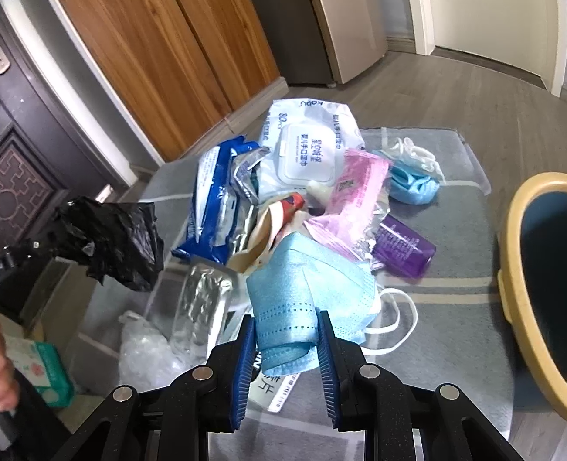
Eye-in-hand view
Query: Taking 2200 mm as the threshold, is point column 268, row 90 beyond it from the camera? (Y/N)
Result: N.
Query: Taking 30 mm as the threshold, is point column 195, row 410 beyond it from the camera? (Y/N)
Result: Y.
Query: Taking 500 mm as the threshold, is point column 409, row 140 beyond it from the camera? (Y/N)
Result: N.
Query: Taking 100 mm as the threshold, is point column 340, row 238 beyond it from the camera? (Y/N)
Result: Y.
